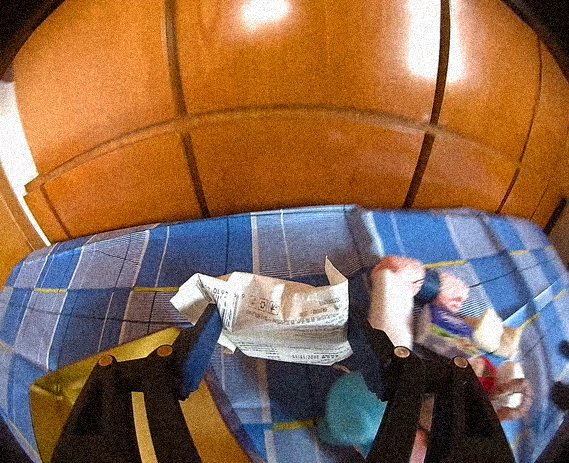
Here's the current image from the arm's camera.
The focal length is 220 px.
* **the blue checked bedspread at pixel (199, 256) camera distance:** 274 mm
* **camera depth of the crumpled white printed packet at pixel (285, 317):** 102 mm
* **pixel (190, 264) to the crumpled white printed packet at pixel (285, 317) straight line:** 204 mm
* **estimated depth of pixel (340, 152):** 296 mm
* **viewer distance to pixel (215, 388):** 142 mm
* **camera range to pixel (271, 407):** 155 mm
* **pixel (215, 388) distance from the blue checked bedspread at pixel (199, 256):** 175 mm
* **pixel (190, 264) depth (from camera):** 266 mm
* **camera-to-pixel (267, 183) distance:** 325 mm
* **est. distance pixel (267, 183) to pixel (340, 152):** 121 mm
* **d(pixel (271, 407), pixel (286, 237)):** 207 mm
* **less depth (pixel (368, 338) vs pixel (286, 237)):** Pixel (368, 338)
